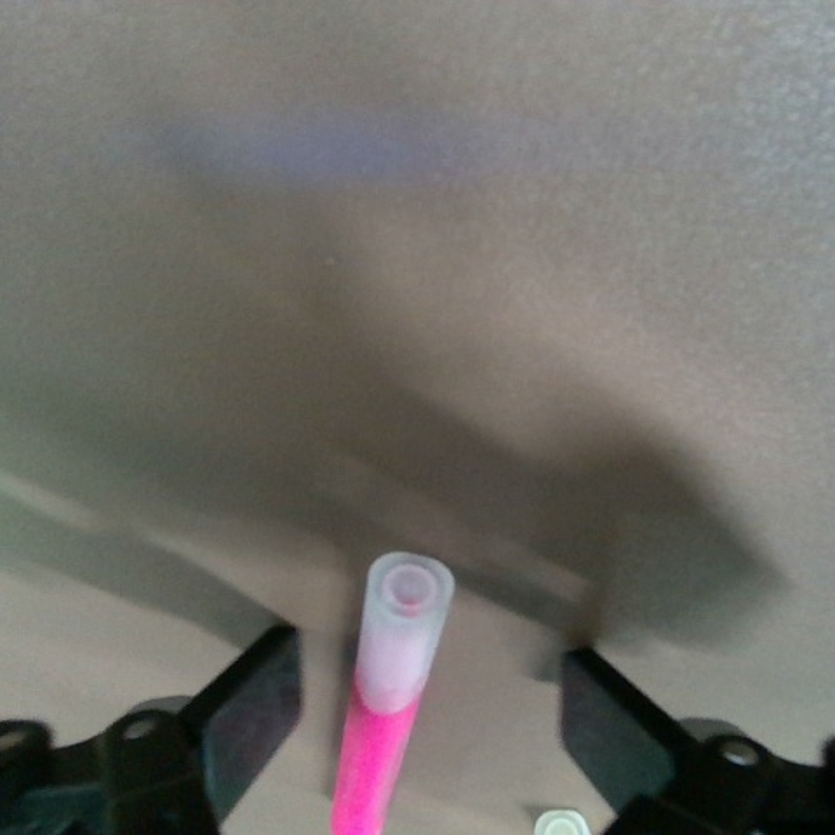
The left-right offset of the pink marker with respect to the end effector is 0.9 centimeters to the left.
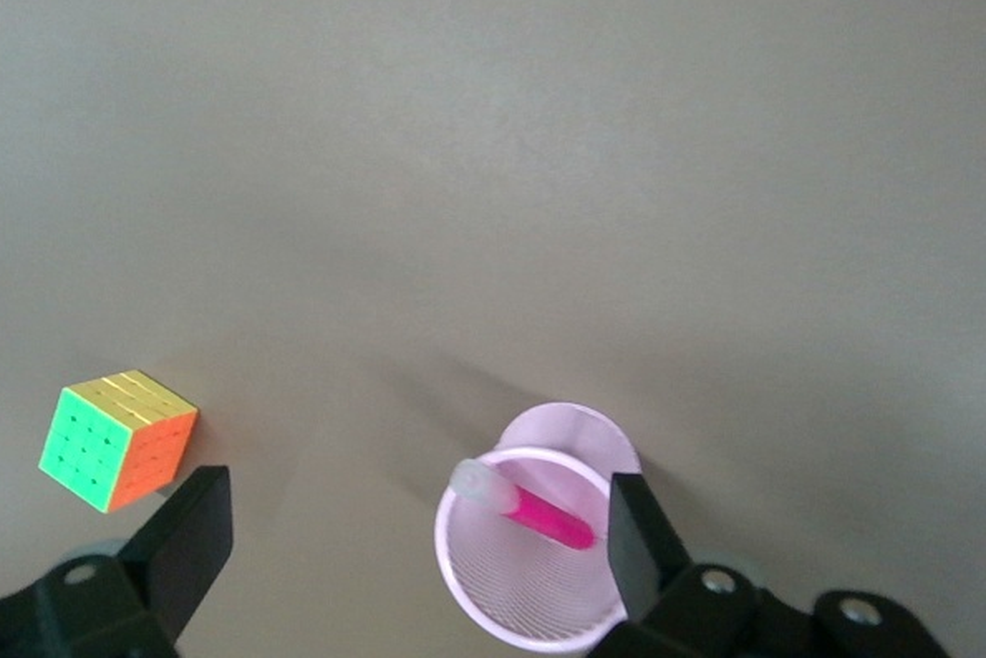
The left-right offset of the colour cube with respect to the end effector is 19.8 centimeters to the left.
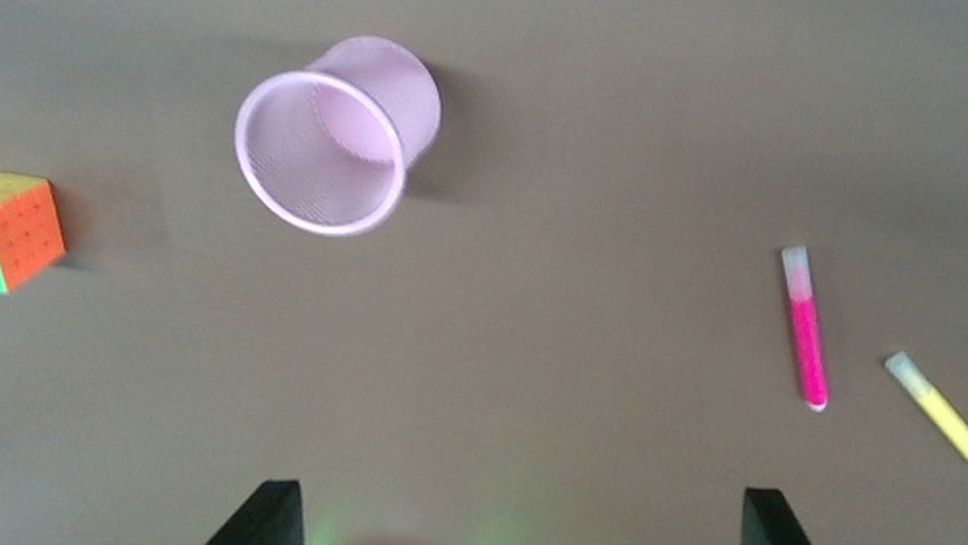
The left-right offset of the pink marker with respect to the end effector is 17.2 centimeters to the right.
